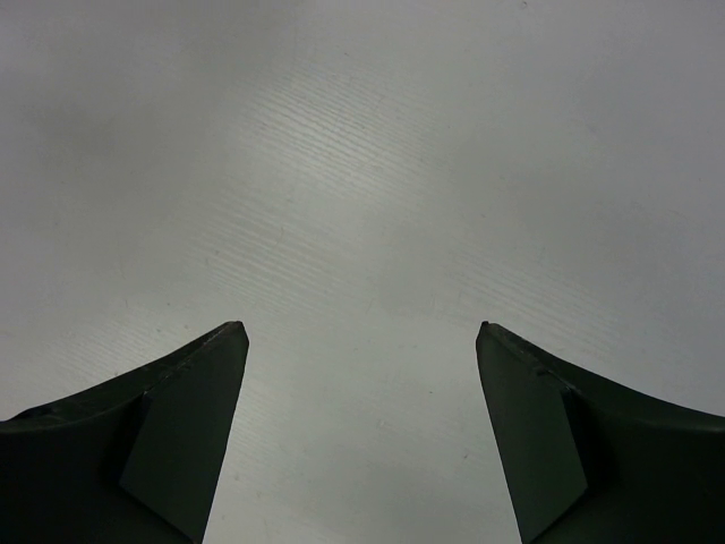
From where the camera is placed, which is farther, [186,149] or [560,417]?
[186,149]

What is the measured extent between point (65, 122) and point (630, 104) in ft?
1.13

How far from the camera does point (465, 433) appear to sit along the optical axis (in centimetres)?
26.3

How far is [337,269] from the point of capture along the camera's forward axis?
26.8 centimetres

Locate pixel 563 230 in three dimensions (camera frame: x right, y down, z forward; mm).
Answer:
(120, -23, 261)

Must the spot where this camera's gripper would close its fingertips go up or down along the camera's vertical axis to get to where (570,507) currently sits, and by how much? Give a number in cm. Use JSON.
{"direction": "down", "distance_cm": 2.3}

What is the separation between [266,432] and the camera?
10.60 inches

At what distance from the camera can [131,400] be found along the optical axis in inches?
3.21

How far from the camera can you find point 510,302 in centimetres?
26.2

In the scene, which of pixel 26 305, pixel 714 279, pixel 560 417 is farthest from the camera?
pixel 26 305

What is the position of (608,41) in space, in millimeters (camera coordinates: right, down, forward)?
(148, -135, 260)

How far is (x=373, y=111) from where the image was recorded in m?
0.27

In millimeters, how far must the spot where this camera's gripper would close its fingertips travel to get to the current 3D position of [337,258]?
123

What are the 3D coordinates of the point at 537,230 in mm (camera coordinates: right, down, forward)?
(105, -23, 261)

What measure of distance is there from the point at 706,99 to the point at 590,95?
0.215ft

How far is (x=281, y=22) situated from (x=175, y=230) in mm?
143

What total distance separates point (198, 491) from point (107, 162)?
0.782 feet

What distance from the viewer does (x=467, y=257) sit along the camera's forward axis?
26.4 cm

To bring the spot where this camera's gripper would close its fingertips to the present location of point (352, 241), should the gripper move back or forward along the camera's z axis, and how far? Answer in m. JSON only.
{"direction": "forward", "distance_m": 0.118}

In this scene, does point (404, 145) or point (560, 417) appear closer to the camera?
point (560, 417)

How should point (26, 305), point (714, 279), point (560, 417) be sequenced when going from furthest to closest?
point (26, 305) > point (714, 279) > point (560, 417)

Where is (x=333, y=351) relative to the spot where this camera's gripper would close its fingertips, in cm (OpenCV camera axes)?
(-1.5, 2.8, 11.8)

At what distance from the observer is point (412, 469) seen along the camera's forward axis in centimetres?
26.4

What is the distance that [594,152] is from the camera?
26.0 cm

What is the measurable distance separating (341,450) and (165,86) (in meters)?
0.25

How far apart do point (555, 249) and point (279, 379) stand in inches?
7.13
